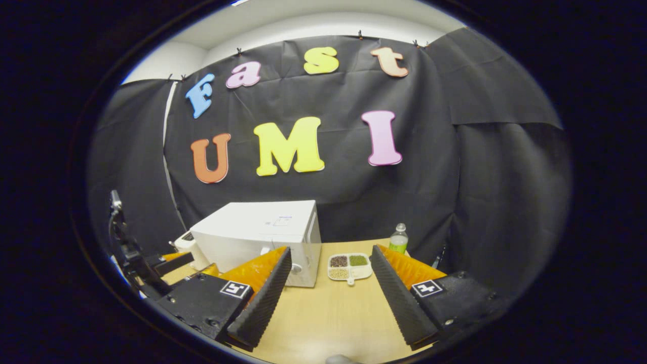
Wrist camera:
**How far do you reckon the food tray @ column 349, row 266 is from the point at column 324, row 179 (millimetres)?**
Approximately 457 millimetres.

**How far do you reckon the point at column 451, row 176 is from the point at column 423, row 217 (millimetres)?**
Approximately 315 millimetres.

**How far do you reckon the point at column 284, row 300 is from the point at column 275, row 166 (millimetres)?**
Approximately 670 millimetres.

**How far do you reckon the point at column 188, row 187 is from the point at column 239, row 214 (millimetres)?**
Approximately 661 millimetres.

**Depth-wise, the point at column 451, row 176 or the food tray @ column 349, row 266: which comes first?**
That would be the food tray @ column 349, row 266.

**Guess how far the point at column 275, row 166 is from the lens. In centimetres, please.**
The depth is 78.1 centimetres.

